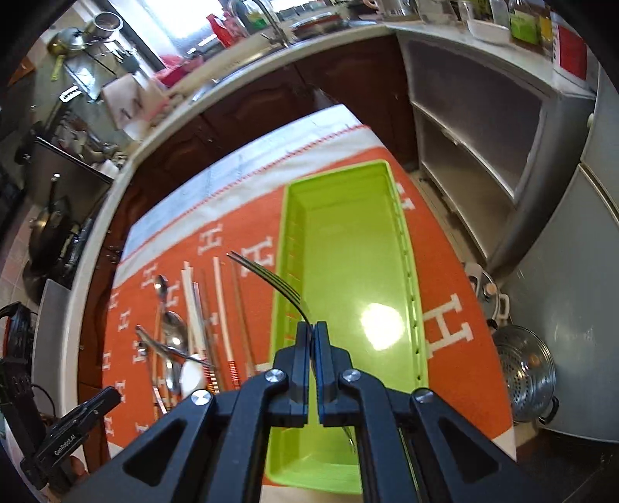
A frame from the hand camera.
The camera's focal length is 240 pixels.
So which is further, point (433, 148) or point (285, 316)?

Point (433, 148).

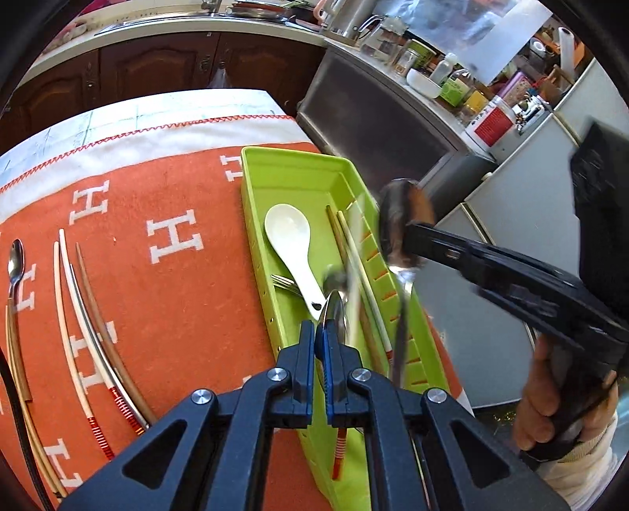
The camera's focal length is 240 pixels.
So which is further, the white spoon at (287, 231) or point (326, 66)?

Point (326, 66).

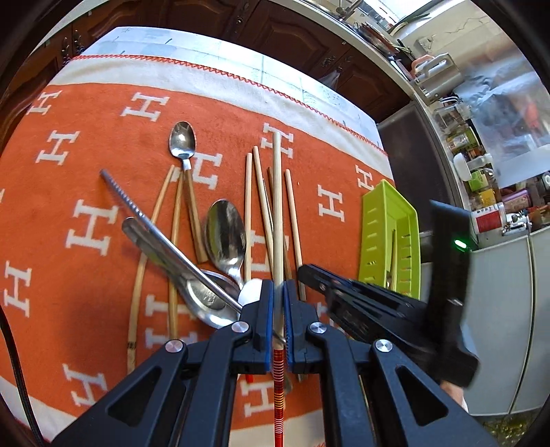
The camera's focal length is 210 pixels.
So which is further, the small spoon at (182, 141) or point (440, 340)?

The small spoon at (182, 141).

